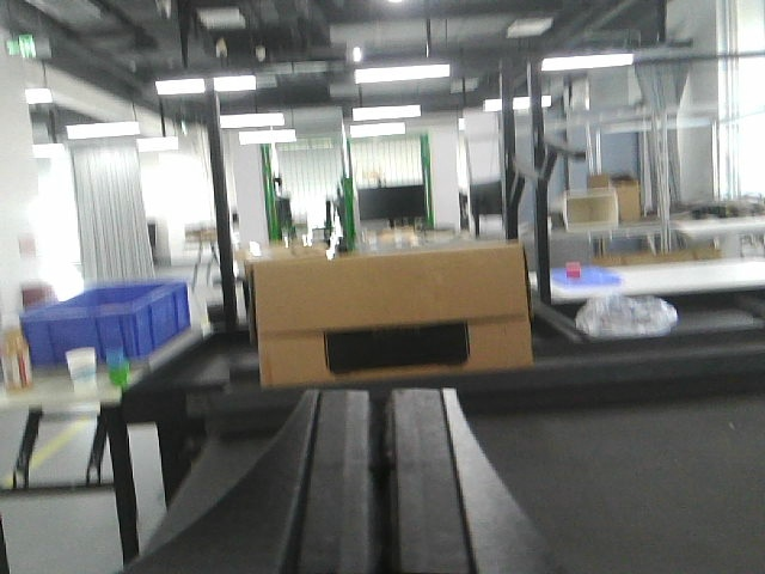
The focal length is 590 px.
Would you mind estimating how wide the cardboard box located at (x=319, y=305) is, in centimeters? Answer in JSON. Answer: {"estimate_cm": 20}
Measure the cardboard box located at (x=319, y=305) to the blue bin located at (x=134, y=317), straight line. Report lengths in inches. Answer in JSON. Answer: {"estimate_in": 29}
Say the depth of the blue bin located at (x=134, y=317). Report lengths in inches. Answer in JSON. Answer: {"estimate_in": 60}
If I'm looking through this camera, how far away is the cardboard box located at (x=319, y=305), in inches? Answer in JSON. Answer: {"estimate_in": 39}
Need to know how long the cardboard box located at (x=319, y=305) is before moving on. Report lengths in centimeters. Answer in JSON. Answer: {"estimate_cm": 45}
